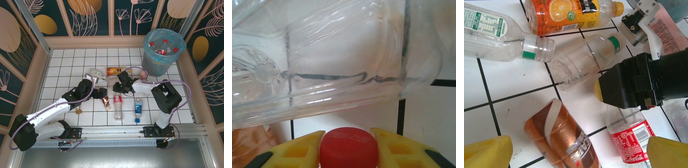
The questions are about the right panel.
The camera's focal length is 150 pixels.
Input: How much does the wrist need to advance for the fingertips to be even with the brown bottle at (563, 144)?
A: 0.047 m
B: 0.065 m
Output: A
Input: From the wrist camera, does the brown bottle at (563, 144) show up left or right of the gripper?
A: right
B: left
Output: B
